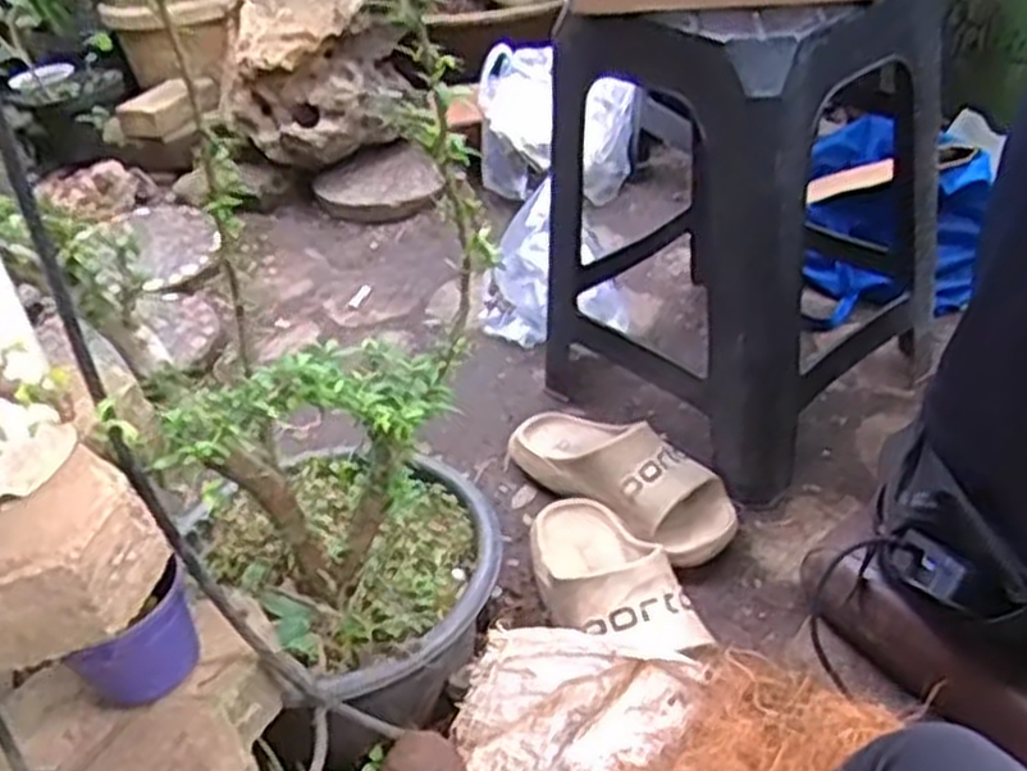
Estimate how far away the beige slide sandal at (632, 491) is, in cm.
103.0
